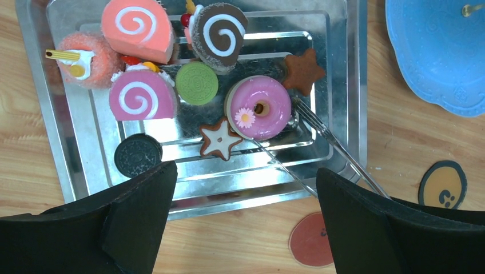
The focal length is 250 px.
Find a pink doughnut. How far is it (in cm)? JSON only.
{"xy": [259, 106], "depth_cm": 24.6}
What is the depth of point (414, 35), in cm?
30.0
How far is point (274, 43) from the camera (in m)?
0.276
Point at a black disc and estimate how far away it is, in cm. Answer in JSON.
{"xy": [137, 154], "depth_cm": 25.4}
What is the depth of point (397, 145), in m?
0.330
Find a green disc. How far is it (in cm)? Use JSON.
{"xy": [197, 83], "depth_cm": 25.8}
